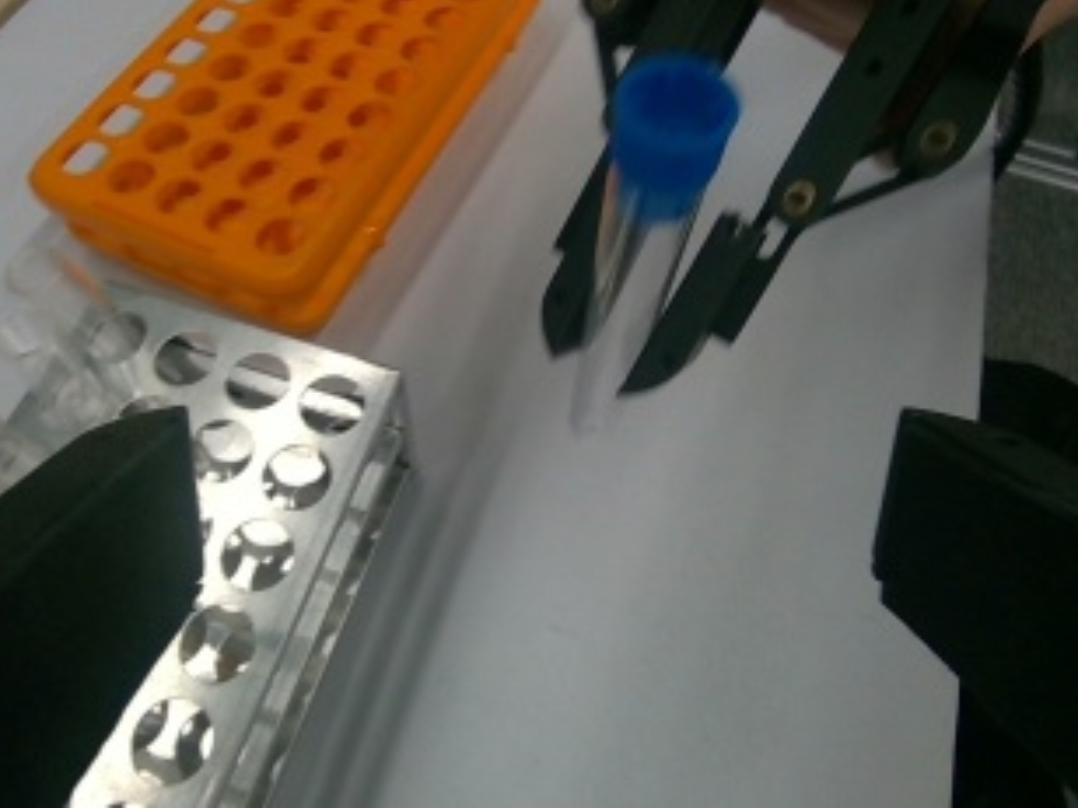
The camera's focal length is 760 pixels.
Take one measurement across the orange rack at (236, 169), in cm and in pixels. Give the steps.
Actual size ~ 12.7 cm
Edges: (177, 19), (419, 179)
Size in pixels = sqrt((419 - 177)**2 + (179 - 19)**2) = 290 px
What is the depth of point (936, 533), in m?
0.082
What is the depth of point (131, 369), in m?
0.221
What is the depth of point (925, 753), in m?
0.244
